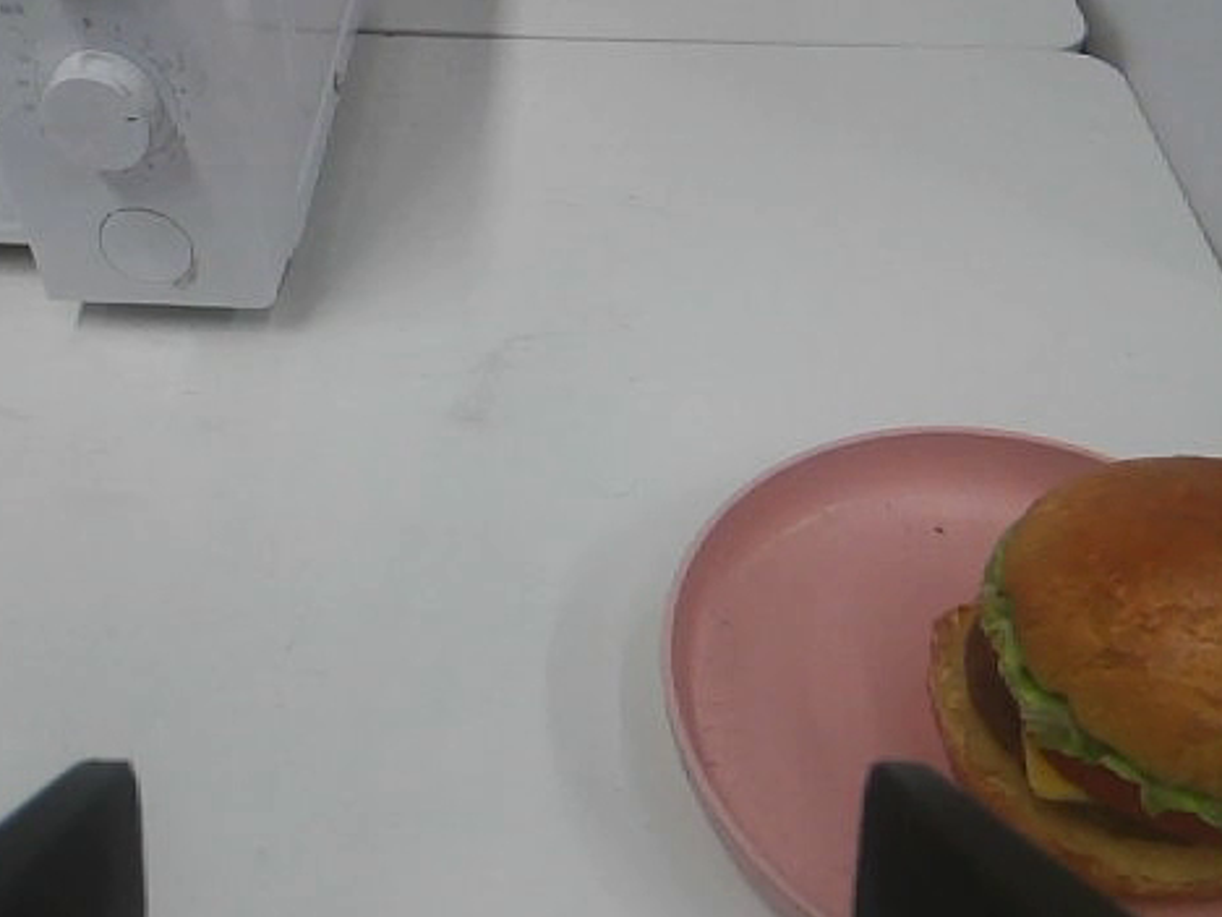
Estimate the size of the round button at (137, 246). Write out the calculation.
Physical span ≈ 3.6 cm
Edge pixels: (100, 246), (191, 246)
Span in pixels = 191 - 100 = 91 px
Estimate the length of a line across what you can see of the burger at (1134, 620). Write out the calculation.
Physical span ≈ 11.5 cm
Edge pixels: (1134, 461), (1134, 894)
Span in pixels = 894 - 461 = 433 px
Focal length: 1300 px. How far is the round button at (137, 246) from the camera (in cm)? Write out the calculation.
Depth = focal length × physical span / span in pixels = 1300 × 3.6 / 91 = 51.4 cm
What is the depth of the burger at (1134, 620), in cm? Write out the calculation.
Depth = focal length × physical span / span in pixels = 1300 × 11.5 / 433 = 34.5 cm
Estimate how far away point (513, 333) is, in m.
0.538
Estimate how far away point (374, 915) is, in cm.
36.6
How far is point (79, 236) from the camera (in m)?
0.501
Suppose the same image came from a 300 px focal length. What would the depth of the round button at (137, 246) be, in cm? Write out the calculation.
Depth = focal length × physical span / span in pixels = 300 × 3.6 / 91 = 11.9 cm
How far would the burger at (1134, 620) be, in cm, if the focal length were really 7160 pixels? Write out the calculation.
Depth = focal length × physical span / span in pixels = 7160 × 11.5 / 433 = 190.2 cm
